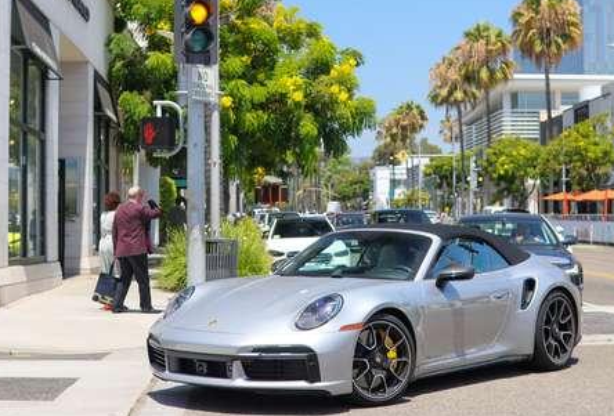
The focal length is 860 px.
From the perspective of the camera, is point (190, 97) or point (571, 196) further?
point (571, 196)

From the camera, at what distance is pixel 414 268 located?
6698 mm

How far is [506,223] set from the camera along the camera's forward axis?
521 inches

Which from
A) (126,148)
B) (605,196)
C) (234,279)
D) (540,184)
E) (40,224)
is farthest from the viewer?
(540,184)

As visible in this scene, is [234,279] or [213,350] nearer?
[213,350]

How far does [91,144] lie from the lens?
20066mm

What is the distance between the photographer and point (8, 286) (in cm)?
1323

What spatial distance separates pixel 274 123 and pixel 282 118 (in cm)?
28

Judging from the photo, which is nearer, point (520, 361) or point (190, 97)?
point (520, 361)

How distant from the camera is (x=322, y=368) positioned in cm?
576

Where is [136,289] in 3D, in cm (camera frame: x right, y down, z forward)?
(-313, 150, 1596)

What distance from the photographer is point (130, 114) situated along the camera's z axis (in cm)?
2093

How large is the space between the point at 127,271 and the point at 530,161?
58521mm

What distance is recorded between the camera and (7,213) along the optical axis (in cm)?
1368

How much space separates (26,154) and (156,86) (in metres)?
6.60

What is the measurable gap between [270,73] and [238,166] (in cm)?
231

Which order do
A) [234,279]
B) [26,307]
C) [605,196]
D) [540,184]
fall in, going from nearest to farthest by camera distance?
[234,279], [26,307], [605,196], [540,184]

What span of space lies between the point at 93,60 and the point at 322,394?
15877mm

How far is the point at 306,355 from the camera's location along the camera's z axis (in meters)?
5.73

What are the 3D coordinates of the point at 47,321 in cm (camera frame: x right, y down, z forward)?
(-326, 143, 1099)

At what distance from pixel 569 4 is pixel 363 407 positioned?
49.3m

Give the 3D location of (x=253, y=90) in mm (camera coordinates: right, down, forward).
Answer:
(-1199, -2651, 19469)

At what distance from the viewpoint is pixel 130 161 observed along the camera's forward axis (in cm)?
2644
